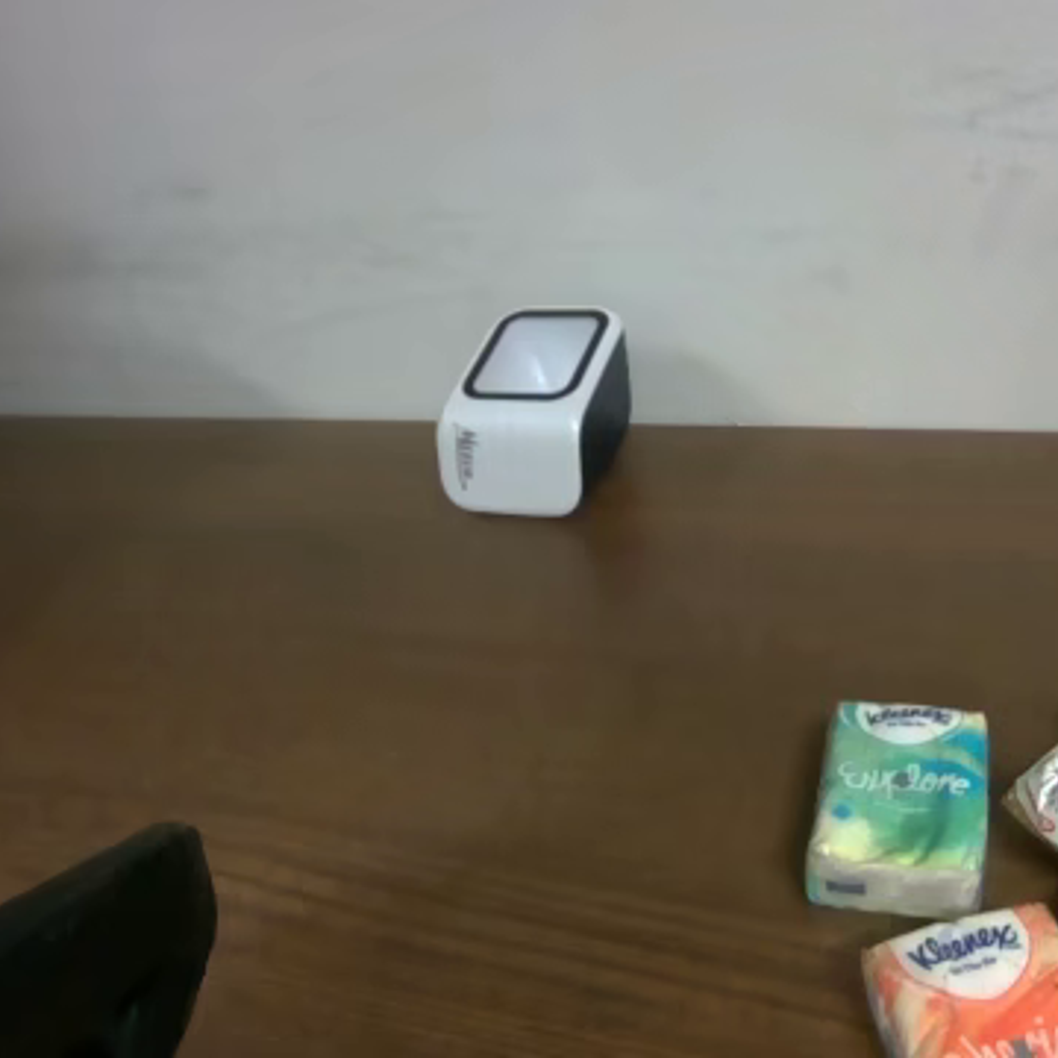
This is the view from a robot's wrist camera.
Query: Suppose the camera were aimed squarely at the green tissue pack at (897, 806). Which way, left or right, should it pan to center the scanner?
Result: left
Query: To move the view from the green tissue pack at (897, 806) over to the scanner, should the camera pan left or right?
Result: left
